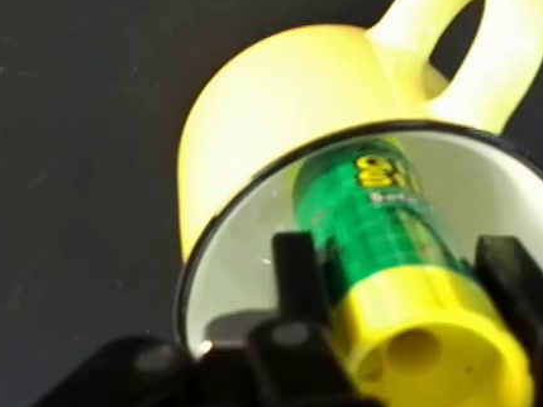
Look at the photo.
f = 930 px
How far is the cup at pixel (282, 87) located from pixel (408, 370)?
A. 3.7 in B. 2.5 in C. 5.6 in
A
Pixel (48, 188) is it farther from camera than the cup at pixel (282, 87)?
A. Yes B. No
A
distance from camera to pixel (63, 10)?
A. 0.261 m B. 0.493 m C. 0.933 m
A
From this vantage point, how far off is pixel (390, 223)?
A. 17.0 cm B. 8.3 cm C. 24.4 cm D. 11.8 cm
A
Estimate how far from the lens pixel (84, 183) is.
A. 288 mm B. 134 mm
A
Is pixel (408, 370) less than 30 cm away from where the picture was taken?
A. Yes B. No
A
